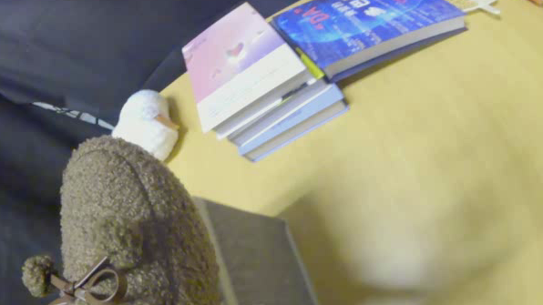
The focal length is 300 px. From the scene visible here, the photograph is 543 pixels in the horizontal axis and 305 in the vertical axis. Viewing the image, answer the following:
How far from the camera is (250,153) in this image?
0.434 meters

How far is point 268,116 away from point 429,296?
1.034 feet

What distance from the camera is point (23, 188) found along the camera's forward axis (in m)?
0.524

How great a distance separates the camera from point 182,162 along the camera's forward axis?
54.4cm

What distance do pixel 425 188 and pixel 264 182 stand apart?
0.224 metres

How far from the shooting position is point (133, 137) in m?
0.497

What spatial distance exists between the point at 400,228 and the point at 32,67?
35.19 inches

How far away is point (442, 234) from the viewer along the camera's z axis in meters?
0.282

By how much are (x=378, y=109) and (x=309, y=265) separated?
0.247 m

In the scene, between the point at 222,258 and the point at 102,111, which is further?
the point at 102,111

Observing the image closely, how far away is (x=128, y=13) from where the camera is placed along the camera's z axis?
590 millimetres

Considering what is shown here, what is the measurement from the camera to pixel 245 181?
44.9cm

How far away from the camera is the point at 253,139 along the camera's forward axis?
41.7 centimetres

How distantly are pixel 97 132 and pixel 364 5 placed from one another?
0.822 metres

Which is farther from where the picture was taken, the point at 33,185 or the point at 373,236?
the point at 33,185

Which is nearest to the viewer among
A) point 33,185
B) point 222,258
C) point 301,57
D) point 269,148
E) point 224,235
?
point 222,258

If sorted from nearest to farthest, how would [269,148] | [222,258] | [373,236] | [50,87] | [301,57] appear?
[222,258] → [373,236] → [301,57] → [269,148] → [50,87]

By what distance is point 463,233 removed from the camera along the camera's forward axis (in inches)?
10.61

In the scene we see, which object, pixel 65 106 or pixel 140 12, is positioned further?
pixel 65 106

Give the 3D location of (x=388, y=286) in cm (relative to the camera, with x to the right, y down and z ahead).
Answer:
(13.9, 15.9, 28.5)

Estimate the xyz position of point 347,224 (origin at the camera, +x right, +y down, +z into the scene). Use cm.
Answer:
(9.4, 9.4, 34.4)

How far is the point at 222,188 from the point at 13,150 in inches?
22.08

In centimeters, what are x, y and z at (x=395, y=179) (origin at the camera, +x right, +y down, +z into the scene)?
(15.0, 3.0, 33.7)
